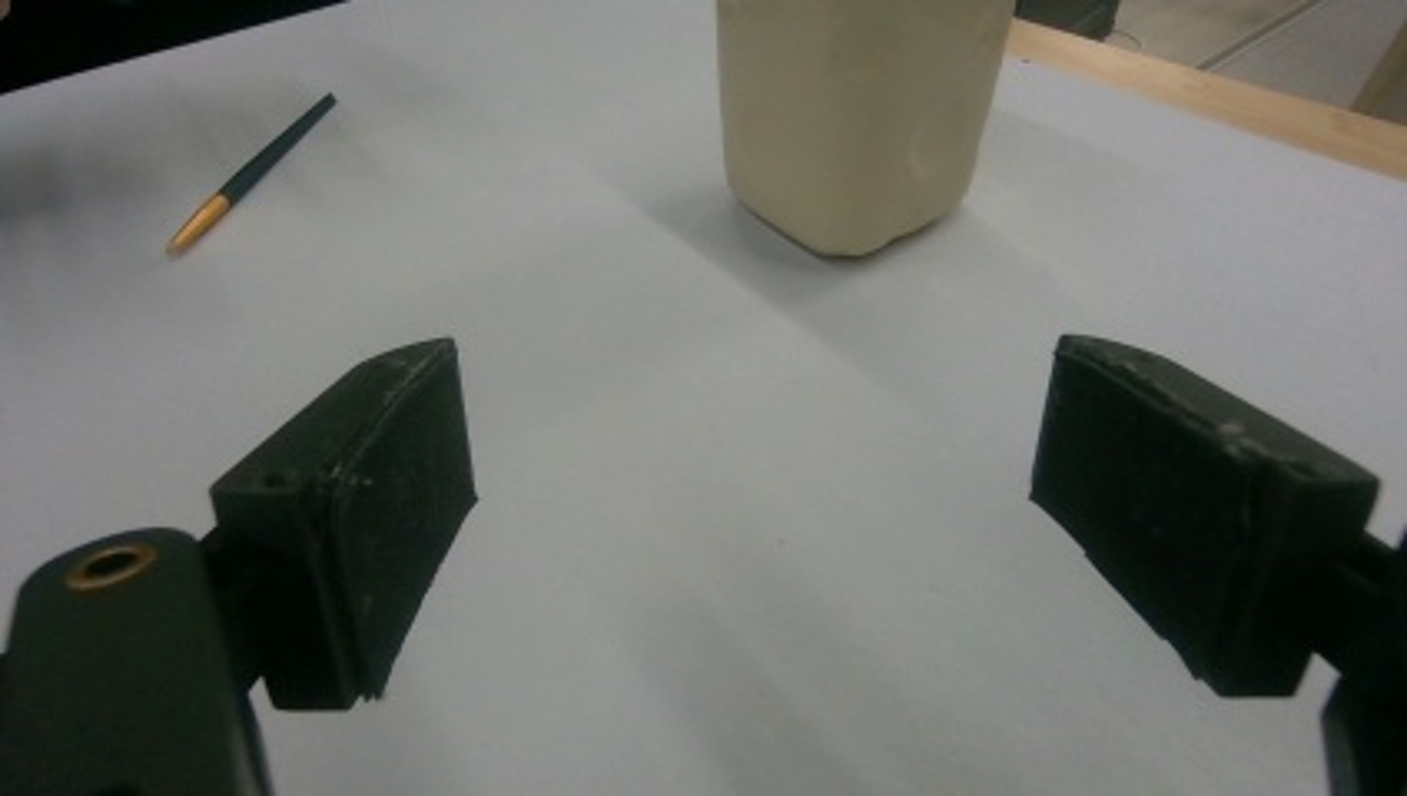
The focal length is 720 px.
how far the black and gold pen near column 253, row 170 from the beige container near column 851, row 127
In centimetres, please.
I'd say 29.3 cm.
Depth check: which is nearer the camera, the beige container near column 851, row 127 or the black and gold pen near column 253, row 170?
The beige container is nearer.
